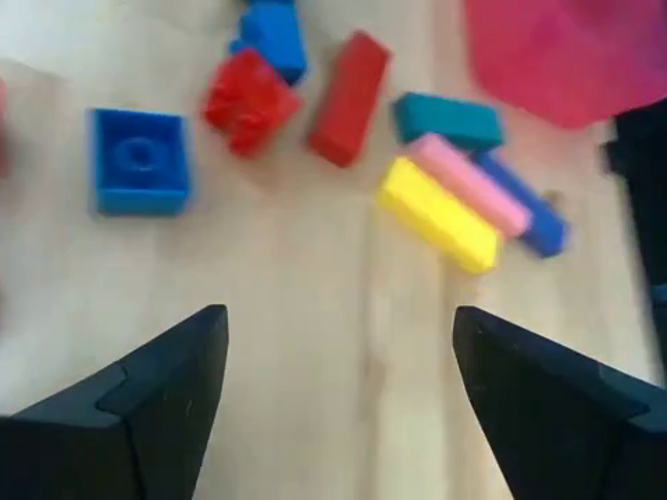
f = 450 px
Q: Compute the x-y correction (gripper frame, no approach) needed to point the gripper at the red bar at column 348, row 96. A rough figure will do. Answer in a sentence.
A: The in-plane displacement from the gripper axis to the red bar at column 348, row 96 amounts to 1 cm right and 5 cm up.
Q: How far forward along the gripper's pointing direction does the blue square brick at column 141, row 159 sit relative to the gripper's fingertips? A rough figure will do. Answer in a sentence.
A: Along the tool axis, the blue square brick at column 141, row 159 sits beyond the tool tip by 7 cm.
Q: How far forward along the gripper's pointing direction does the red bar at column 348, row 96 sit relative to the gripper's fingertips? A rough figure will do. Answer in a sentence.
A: Along the tool axis, the red bar at column 348, row 96 sits beyond the tool tip by 14 cm.
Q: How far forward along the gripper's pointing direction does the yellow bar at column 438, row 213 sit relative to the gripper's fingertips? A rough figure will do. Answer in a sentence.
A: Along the tool axis, the yellow bar at column 438, row 213 sits beyond the tool tip by 12 cm.
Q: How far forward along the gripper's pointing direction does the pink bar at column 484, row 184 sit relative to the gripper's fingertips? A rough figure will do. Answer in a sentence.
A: Along the tool axis, the pink bar at column 484, row 184 sits beyond the tool tip by 14 cm.
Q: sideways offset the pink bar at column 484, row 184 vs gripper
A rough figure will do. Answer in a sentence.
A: Lining my fingers up with the pink bar at column 484, row 184 takes a sideways move of 9 cm right.
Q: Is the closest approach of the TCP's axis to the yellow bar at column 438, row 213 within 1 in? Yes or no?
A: No.
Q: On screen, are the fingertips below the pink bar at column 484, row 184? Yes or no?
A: Yes.
